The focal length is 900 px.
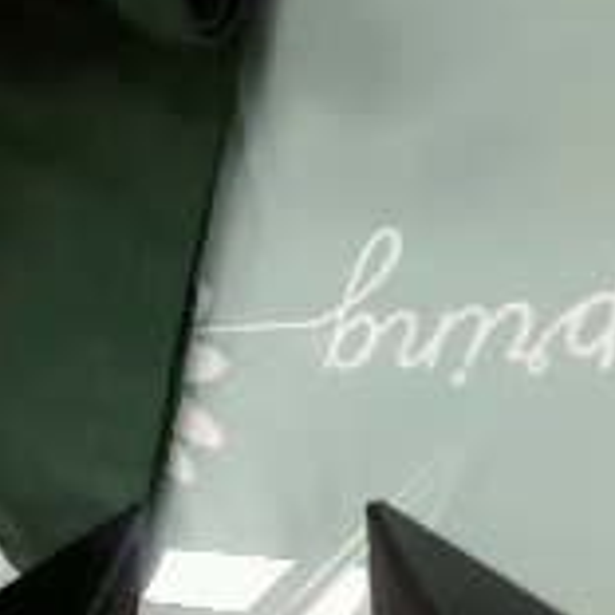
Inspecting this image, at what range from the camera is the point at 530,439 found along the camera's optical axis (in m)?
0.24

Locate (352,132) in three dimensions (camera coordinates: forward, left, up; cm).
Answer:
(23.7, -1.2, 4.5)

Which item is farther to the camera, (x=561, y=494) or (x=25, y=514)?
(x=25, y=514)

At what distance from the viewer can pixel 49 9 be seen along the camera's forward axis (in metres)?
0.27

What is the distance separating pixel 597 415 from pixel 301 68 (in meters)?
0.12

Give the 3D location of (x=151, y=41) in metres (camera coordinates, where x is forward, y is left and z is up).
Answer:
(0.257, 0.044, 0.075)

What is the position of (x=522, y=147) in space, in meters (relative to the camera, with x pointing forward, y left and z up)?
(0.218, -0.050, 0.037)

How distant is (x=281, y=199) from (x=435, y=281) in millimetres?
49

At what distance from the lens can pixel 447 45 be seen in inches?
8.62

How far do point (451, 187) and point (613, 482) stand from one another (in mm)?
84

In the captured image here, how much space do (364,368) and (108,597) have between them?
11.8cm

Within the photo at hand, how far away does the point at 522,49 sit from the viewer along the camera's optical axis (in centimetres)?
21.2

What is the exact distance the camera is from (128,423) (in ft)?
1.00

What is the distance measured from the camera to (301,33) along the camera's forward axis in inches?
9.28

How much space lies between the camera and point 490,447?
24.4 centimetres

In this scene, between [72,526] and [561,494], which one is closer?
[561,494]

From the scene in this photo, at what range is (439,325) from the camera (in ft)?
0.79

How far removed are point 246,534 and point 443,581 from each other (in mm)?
154

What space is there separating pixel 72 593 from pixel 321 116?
14.4cm

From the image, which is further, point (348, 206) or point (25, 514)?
point (25, 514)

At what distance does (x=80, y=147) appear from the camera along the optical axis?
0.28 metres
